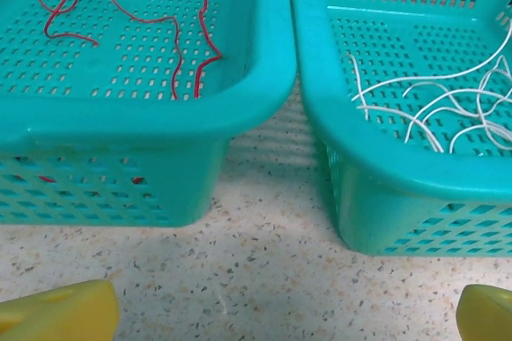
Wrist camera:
### Current distance from fingertips to the teal basket @ (408, 19)? A rough figure will do.
36 cm

